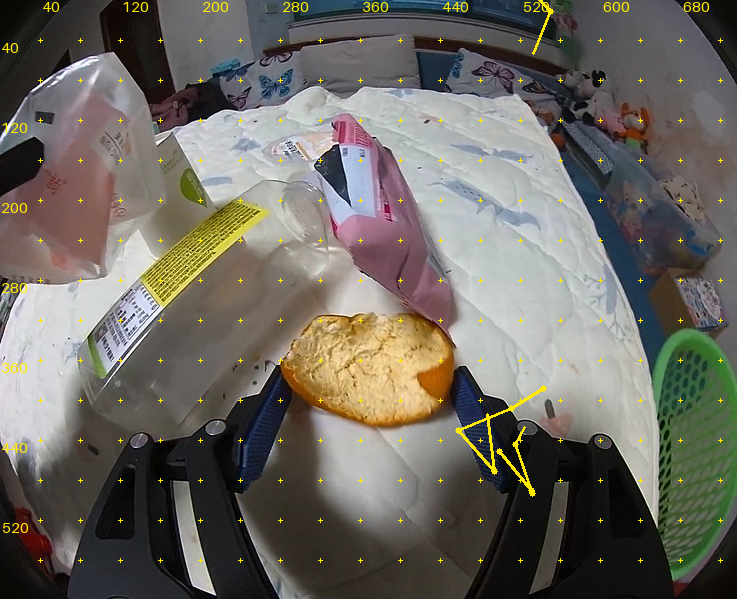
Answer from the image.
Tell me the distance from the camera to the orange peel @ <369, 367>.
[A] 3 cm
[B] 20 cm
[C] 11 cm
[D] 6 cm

C

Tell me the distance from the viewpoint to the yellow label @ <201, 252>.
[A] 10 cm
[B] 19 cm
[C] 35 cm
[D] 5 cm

A

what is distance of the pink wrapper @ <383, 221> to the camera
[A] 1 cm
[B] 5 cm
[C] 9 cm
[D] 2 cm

C

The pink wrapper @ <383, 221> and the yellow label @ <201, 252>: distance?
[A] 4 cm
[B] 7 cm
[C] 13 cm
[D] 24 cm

B

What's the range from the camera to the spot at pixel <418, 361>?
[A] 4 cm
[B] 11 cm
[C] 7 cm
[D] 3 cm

B

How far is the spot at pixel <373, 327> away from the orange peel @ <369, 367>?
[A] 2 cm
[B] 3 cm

A

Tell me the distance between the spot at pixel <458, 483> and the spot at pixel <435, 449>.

2 cm

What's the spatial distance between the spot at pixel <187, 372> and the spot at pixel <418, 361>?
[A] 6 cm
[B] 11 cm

B

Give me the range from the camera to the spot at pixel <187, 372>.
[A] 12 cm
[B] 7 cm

A

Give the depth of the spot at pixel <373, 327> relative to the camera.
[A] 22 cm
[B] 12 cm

B

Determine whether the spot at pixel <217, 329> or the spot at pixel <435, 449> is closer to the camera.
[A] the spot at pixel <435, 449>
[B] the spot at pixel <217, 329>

A

